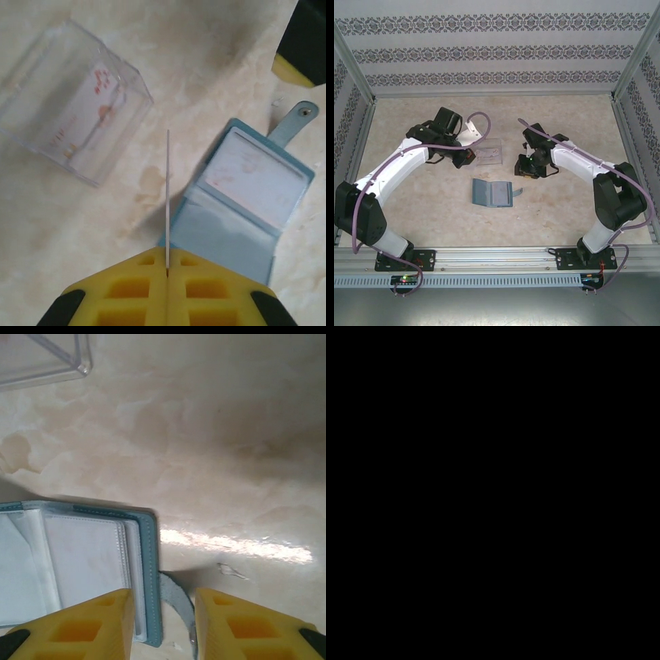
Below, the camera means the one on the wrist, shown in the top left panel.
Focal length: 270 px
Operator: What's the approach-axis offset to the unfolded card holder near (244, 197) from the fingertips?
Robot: 148 mm ahead.
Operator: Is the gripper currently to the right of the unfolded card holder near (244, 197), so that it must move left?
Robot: Nope
